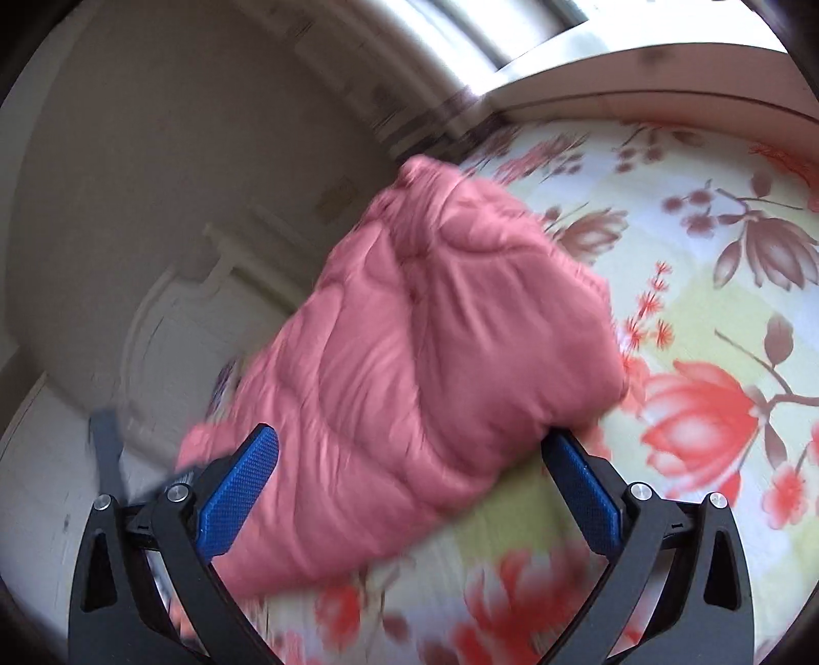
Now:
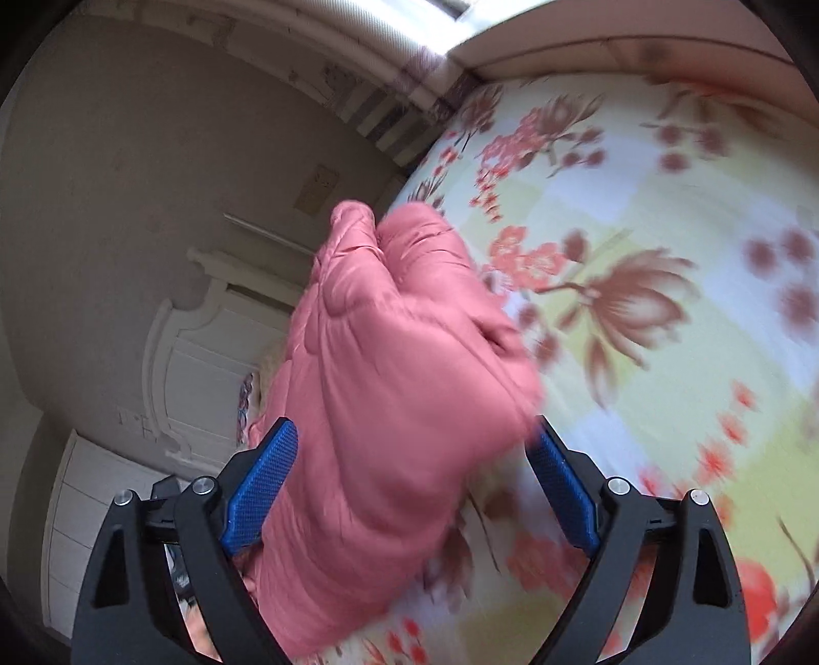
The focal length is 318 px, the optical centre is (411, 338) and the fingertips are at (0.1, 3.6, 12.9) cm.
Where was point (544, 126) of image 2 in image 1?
[546, 152]
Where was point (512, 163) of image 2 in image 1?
[517, 175]
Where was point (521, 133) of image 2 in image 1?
[528, 157]
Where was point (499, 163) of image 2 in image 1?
[508, 175]
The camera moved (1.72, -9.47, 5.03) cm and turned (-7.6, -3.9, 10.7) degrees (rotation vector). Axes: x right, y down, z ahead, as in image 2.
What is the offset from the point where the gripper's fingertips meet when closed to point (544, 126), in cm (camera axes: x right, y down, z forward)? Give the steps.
Match in image 1: (546, 152)
Lens distortion: too large to triangulate
Estimated depth ≈ 18.2 cm
Right of the camera ≈ 10.0 cm
Down from the camera ≈ -15.8 cm
Offset = (right, down, depth) - fingertips = (10.0, -15.8, 18.2) - (0.1, 3.6, 12.9) = (9.9, -19.4, 5.3) cm
If I closed now, would that point be between the fingertips? no
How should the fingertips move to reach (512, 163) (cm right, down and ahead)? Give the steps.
Match in image 1: (517, 175)
Lens distortion: too large to triangulate
Estimated depth ≈ 20.4 cm
Right of the camera ≈ 7.6 cm
Down from the camera ≈ -13.1 cm
Offset = (right, down, depth) - fingertips = (7.6, -13.1, 20.4) - (0.1, 3.6, 12.9) = (7.5, -16.7, 7.5) cm
If I closed now, would that point be between the fingertips? no
